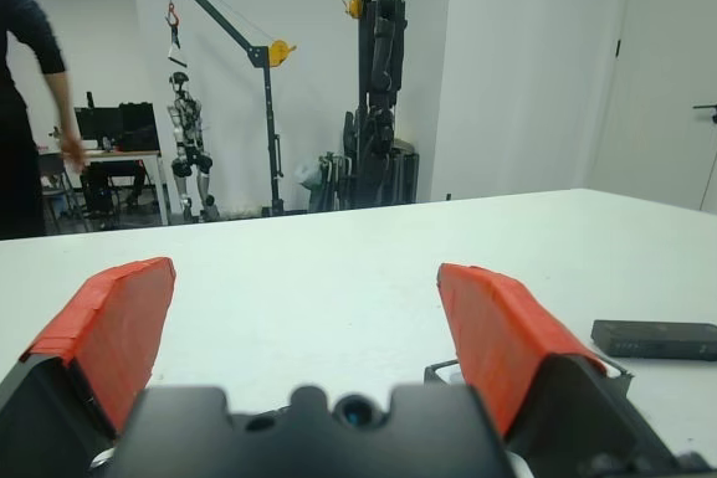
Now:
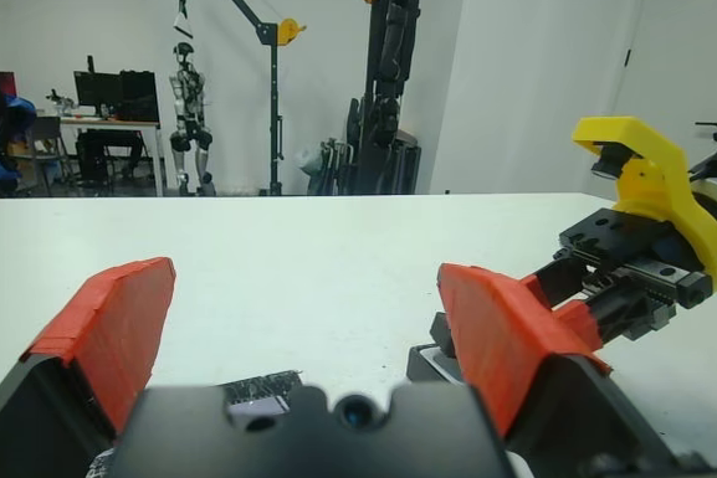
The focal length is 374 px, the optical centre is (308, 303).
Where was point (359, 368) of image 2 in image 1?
[370, 386]
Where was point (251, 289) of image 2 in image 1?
[258, 312]
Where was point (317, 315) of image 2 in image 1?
[325, 335]
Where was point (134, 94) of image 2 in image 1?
[134, 126]
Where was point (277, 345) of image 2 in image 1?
[287, 368]
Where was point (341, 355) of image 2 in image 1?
[351, 374]
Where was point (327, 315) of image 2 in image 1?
[335, 334]
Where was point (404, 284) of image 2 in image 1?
[410, 296]
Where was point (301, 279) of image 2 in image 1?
[306, 299]
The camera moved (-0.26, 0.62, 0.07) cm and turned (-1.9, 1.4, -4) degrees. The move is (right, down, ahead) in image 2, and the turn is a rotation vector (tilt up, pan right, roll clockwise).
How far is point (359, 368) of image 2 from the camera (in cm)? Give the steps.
Match in image 1: (370, 386)
Lens distortion: small
Without the rotation = (370, 386) rotated by (1.9, -1.4, 4) degrees = (355, 377)
Disparity in y = 377 - 368 = 9 px, too small to triangulate
Estimated depth ≈ 25.3 cm
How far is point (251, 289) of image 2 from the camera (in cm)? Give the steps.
Match in image 1: (258, 312)
Lens distortion: small
Without the rotation = (258, 312) rotated by (1.9, -1.4, 4) degrees = (249, 296)
Disparity in y = 296 - 289 = 7 px, too small to triangulate
Estimated depth ≈ 35.2 cm
